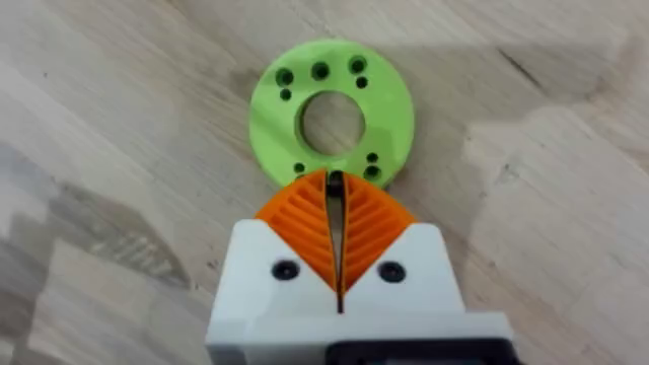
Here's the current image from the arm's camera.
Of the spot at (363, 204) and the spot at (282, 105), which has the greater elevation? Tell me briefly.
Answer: It's the spot at (363, 204).
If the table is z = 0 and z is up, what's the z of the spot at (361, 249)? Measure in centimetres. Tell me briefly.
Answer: Its height is 10.0 cm.
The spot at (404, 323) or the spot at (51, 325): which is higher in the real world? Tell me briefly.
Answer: It's the spot at (404, 323).
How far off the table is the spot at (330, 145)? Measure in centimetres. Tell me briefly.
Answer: Its height is 0.0 cm.
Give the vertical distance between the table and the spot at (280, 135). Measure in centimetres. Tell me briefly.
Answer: Its height is 1.8 cm.
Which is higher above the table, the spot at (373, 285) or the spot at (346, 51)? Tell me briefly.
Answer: It's the spot at (373, 285).
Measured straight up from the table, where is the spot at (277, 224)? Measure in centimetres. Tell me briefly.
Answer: Its height is 8.9 cm.
